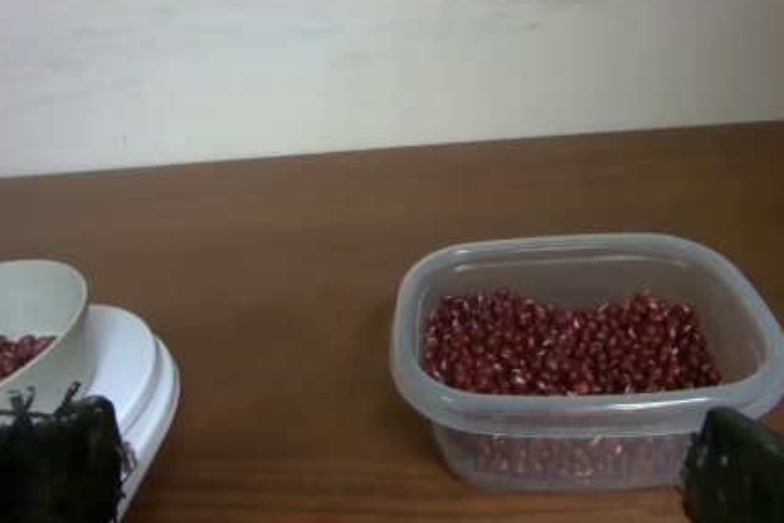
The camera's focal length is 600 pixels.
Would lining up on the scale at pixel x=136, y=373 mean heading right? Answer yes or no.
No
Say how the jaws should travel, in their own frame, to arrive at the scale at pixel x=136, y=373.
Left by 5.7 inches, down by 5.2 inches and forward by 6.8 inches
